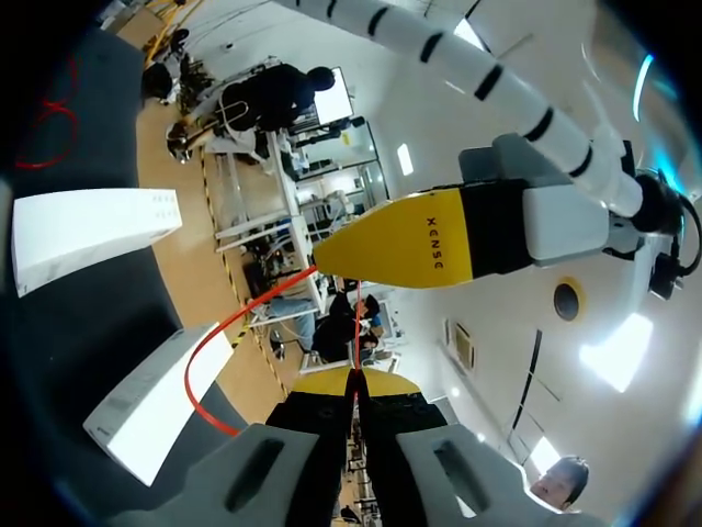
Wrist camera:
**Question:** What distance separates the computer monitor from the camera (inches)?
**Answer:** 71.0 inches

